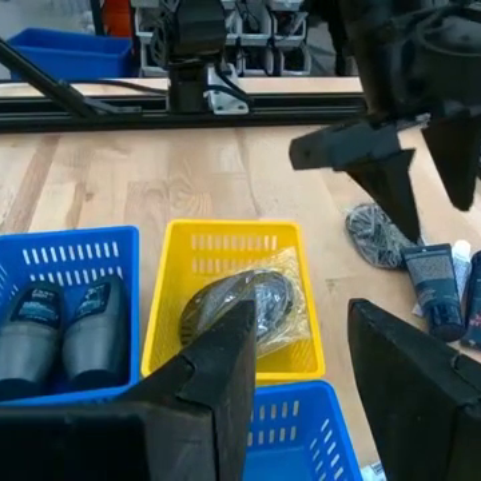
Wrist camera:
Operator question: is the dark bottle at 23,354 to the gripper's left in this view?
Yes.
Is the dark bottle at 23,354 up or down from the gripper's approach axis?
It's down.
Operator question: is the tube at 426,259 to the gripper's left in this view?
No.
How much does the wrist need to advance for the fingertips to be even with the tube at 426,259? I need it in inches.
10.8 in from the fingertips.
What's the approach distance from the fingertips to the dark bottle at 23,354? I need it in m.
Approximately 0.138 m.
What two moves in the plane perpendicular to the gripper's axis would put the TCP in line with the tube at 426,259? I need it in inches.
Move the gripper 5.7 in to the right and 3.9 in down.
